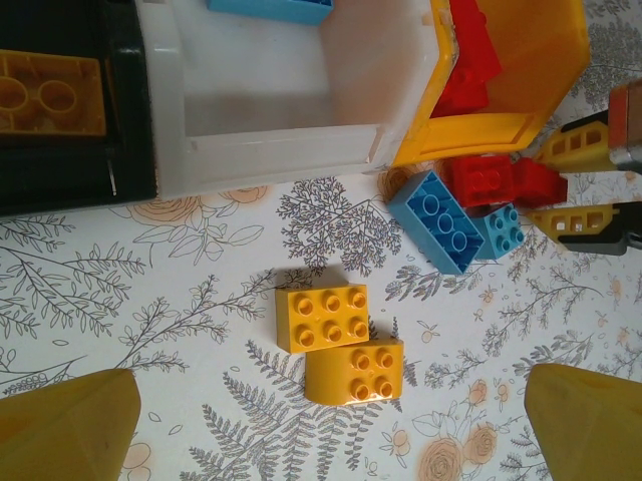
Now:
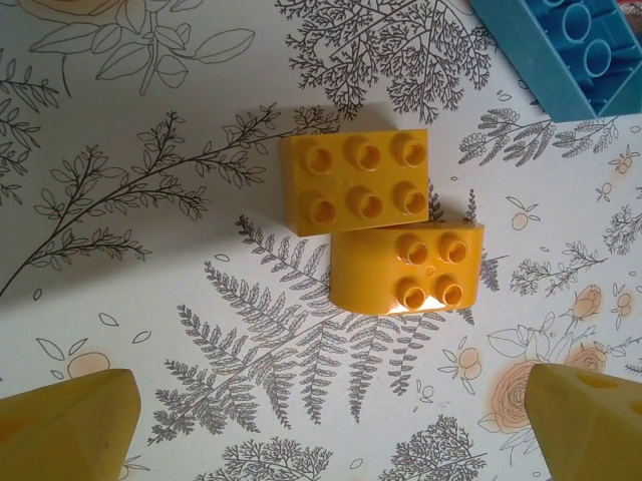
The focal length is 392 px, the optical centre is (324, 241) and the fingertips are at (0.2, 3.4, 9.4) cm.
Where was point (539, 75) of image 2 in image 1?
[428, 248]
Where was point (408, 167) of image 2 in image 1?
[356, 309]
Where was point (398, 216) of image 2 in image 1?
[351, 339]
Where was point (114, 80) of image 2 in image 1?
[179, 257]
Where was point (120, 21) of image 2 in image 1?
[187, 223]
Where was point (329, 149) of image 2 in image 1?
[311, 300]
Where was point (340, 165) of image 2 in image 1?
[317, 309]
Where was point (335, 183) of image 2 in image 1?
[314, 320]
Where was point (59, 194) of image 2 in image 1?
[136, 329]
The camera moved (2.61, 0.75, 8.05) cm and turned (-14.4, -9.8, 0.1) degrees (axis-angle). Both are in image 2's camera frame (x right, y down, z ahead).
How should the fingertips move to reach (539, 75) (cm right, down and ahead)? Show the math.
Same point in image 1: (428, 248)
Lens distortion: small
With the camera's turn undone = (428, 248) rotated by (14.4, 9.8, -0.1) degrees = (508, 144)
Parallax in y = 144 - 75 = 69 px
Pixels from centre = 144 - 241 = -97 px
Depth = (focal length × move down - pixels from centre × move ahead) / parallax = (392 × 0.75 - (-97) × 8.05) / 69 = (294 - (-780.85)) / 69 = 1074.85 / 69 = 15.6 cm
Right of the camera = (x - centre x) × depth / focal length = (539 - 324) × 15.6 / 392 = 8.6 cm
Down from the camera = (y - centre y) × depth / focal length = (75 - 241) × 15.6 / 392 = -6.6 cm
From the fingertips = (right, down, depth) - fingertips = (8.6, -6.6, 15.6) - (0.2, 3.4, 9.4) = (8.4, -10.0, 6.2) cm
Between the fingers? no
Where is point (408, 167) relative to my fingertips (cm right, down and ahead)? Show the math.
Same point in image 1: (356, 309)
Lens distortion: small
With the camera's turn undone = (356, 309) rotated by (14.4, 9.8, -0.1) degrees = (425, 210)
Parallax in y = 210 - 167 = 43 px
Pixels from centre = 210 - 241 = -31 px
Depth = (focal length × move down - pixels from centre × move ahead) / parallax = (392 × 0.75 - (-31) × 8.05) / 43 = (294 - (-249.55)) / 43 = 543.55 / 43 = 12.6 cm
Right of the camera = (x - centre x) × depth / focal length = (408 - 324) × 12.6 / 392 = 2.7 cm
Down from the camera = (y - centre y) × depth / focal length = (167 - 241) × 12.6 / 392 = -2.4 cm
From the fingertips = (right, down, depth) - fingertips = (2.7, -2.4, 12.6) - (0.2, 3.4, 9.4) = (2.5, -5.8, 3.2) cm
Between the fingers? no
